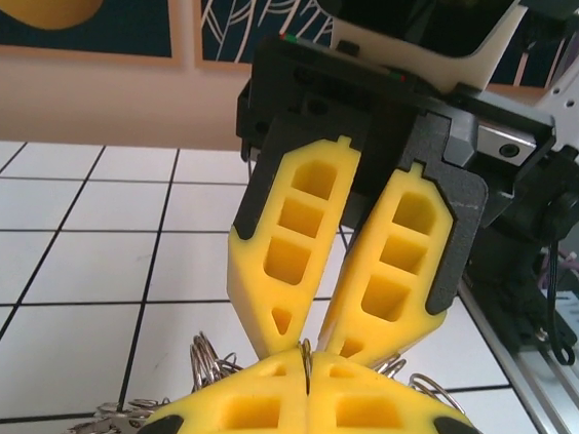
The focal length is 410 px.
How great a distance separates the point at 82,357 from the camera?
0.307m

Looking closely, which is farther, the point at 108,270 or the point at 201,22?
the point at 201,22

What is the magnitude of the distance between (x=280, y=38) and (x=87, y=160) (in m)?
0.491

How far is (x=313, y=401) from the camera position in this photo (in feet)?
0.225

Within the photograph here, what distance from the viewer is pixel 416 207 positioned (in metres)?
0.110

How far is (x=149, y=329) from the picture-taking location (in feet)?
1.092

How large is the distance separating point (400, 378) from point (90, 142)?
1.805 feet

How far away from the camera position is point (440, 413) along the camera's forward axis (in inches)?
2.51

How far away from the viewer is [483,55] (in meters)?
0.115

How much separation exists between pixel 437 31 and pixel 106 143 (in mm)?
619

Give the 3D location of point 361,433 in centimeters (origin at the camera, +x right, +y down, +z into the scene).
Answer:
(1.1, 3.2, 6.0)

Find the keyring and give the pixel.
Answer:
(307, 354)

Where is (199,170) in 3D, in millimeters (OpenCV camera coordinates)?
(-119, -61, 546)

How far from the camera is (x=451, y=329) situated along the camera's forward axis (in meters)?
0.361

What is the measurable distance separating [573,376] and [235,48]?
54.7 cm

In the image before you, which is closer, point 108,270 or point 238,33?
point 108,270

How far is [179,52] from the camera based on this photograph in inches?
22.57

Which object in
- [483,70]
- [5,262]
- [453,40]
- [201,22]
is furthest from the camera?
[201,22]
